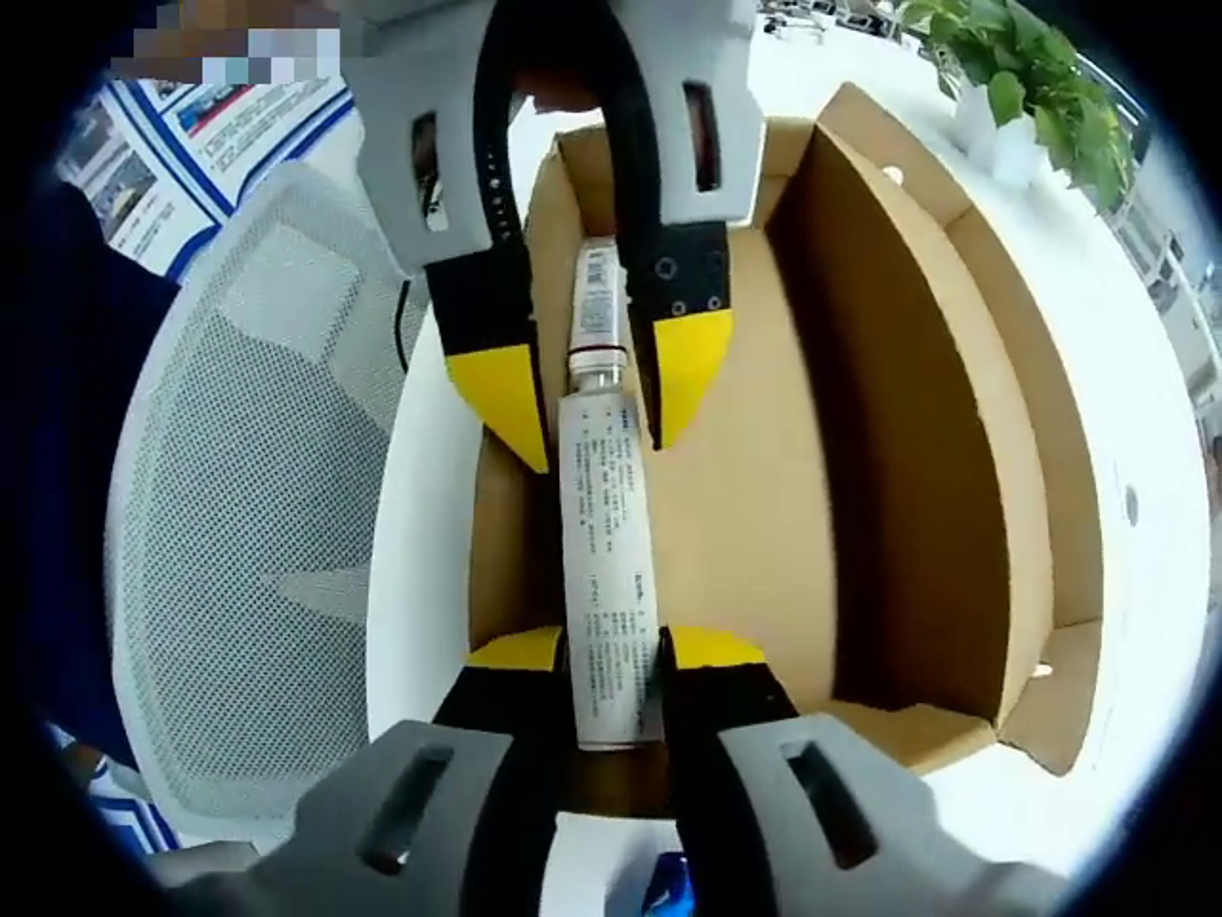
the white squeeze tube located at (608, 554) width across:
1.0 in.
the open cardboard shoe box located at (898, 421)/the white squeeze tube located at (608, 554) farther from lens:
The open cardboard shoe box.
